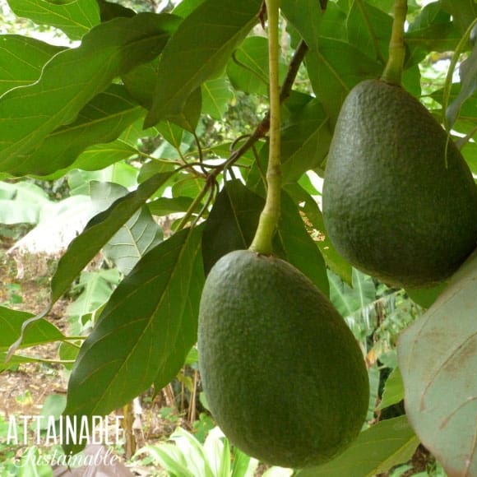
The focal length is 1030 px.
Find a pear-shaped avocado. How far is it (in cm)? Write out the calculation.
Location: (279, 362)
Edge pixels: (229, 253), (323, 460)
Span in the image = √((323 − 229)² + (460 − 253)²) = 227 px
Real span ≈ 11.4 cm
Depth = focal length × real span / span in the image = 1030 × 11.4 / 227 = 51.7 cm
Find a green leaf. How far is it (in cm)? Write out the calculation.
Location: (141, 331)
Edge pixels: (68, 447), (200, 232)
Span in the image = √((200 − 68)² + (447 − 232)²) = 252 px
Real span ≈ 17.1 cm
Depth = focal length × real span / span in the image = 1030 × 17.1 / 252 = 69.9 cm
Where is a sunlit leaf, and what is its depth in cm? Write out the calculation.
Location: (82, 132)
Edge pixels: (15, 173), (131, 99)
Span in the image = √((131 − 15)² + (173 − 99)²) = 138 px
Real span ≈ 10.0 cm
Depth = focal length × real span / span in the image = 1030 × 10.0 / 138 = 74.6 cm
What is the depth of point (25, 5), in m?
0.744
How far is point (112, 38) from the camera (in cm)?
64.5
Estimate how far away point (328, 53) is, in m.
0.671
